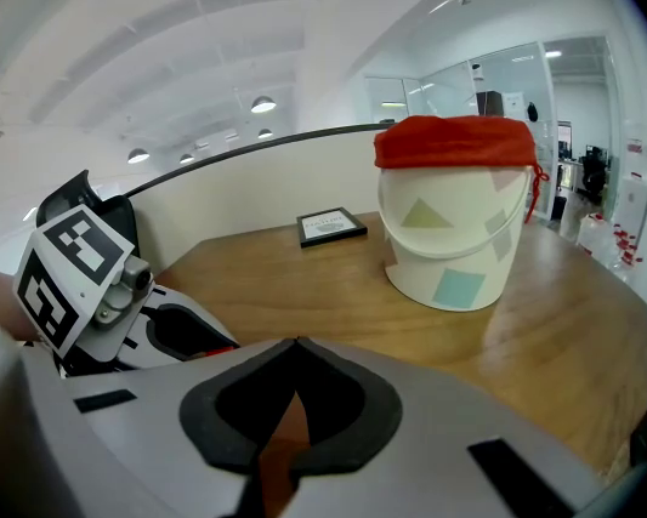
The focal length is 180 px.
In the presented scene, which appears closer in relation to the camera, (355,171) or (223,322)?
(223,322)

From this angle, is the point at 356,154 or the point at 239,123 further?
the point at 239,123

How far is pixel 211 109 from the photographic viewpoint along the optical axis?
322.6 cm

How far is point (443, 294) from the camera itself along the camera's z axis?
0.186m

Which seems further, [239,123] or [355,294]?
[239,123]

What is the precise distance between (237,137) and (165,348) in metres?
5.403

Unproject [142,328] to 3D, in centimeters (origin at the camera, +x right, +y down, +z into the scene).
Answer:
(-14.0, 5.8, 9.9)

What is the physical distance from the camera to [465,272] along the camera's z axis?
16.3cm

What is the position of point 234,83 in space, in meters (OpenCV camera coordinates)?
(-1.795, -3.830, 2.654)

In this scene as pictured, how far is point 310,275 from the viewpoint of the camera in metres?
0.302

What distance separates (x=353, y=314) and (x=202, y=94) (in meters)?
5.060

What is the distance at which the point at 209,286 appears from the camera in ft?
1.032

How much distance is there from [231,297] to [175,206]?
504 millimetres

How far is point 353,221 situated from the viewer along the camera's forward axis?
18.01 inches

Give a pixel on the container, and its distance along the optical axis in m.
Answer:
(453, 212), 0.144 m

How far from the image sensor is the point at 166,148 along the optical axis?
3358 mm

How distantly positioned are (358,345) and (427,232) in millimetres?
131

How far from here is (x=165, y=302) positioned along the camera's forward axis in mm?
136
